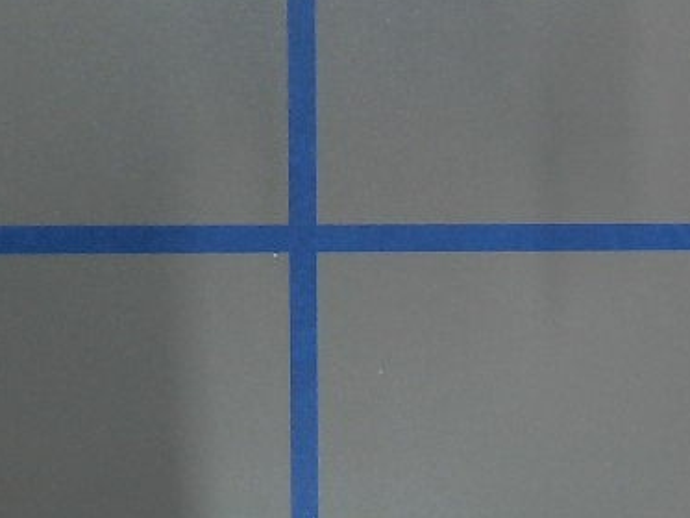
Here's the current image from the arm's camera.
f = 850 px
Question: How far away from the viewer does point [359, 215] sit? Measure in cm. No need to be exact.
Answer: 31 cm

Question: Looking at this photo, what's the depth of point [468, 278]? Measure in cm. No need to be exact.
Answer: 31 cm

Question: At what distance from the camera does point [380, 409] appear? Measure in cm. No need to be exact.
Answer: 31 cm

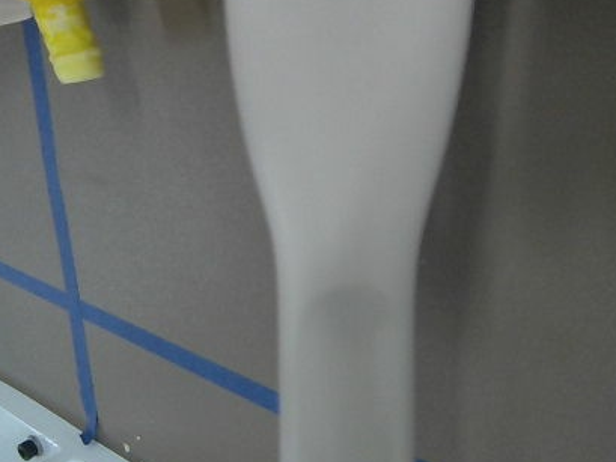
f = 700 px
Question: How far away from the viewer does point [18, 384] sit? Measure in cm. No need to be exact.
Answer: 39 cm

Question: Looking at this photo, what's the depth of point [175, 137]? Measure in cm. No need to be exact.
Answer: 24 cm

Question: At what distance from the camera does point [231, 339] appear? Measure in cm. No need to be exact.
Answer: 26 cm

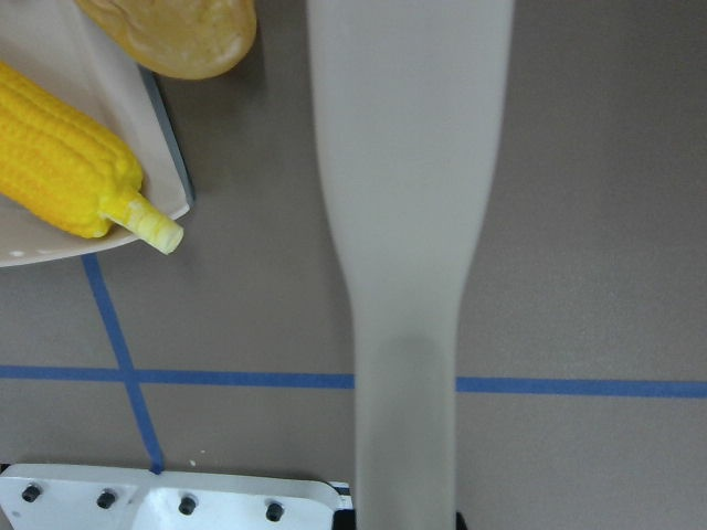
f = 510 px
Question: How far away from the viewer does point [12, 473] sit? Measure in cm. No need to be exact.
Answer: 37 cm

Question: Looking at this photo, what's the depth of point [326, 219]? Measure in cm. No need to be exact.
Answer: 25 cm

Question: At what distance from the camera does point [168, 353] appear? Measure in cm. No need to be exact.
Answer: 31 cm

